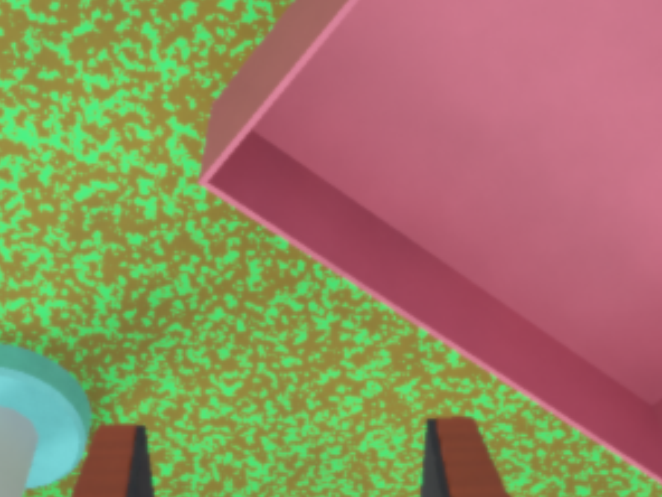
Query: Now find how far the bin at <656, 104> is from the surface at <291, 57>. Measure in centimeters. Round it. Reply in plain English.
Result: Just about 16 centimetres.
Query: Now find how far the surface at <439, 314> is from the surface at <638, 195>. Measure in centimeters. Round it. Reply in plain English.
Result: Just about 11 centimetres.
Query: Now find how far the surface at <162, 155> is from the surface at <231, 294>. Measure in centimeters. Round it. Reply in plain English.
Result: Just about 8 centimetres.
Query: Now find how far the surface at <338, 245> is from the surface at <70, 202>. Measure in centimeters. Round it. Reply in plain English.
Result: Just about 13 centimetres.
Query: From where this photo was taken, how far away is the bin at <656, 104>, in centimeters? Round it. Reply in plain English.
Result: Approximately 44 centimetres.
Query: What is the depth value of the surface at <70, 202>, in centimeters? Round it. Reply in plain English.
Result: 46 centimetres, roughly.
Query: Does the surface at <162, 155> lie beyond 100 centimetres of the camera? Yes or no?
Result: no
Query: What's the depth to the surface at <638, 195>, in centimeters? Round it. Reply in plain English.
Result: Close to 46 centimetres.
